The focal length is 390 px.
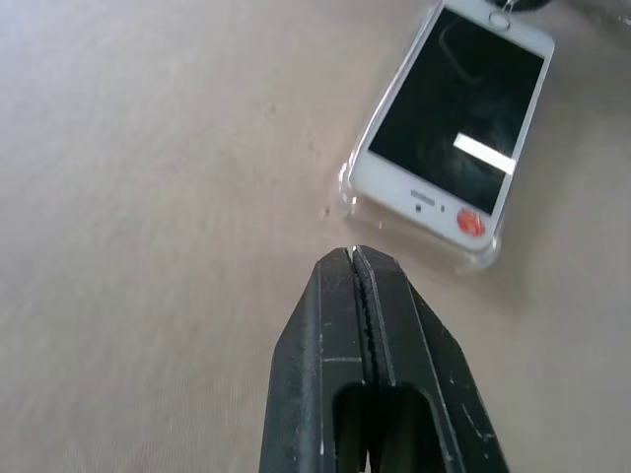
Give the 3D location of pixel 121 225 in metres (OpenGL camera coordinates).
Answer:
(-0.057, 0.004, -0.114)

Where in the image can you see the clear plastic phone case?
(348,188)

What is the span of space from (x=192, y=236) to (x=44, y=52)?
8.7cm

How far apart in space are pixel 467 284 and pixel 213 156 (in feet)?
0.315

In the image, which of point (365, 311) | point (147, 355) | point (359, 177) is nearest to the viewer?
point (365, 311)

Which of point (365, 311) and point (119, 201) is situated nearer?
point (365, 311)

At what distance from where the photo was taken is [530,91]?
16.0cm

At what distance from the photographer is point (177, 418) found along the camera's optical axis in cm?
9.5

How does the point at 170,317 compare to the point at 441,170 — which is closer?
the point at 170,317

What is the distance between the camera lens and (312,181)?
134mm

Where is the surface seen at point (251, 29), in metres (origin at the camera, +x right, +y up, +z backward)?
(-0.026, 0.084, -0.154)

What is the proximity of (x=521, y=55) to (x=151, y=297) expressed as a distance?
176 millimetres

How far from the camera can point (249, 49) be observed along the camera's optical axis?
149mm

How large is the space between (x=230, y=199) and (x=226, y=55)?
6.2 centimetres

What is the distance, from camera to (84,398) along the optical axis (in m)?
0.093

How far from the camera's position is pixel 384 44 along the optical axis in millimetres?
163

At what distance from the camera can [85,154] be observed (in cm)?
12.1

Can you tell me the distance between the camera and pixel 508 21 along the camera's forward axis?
0.571ft
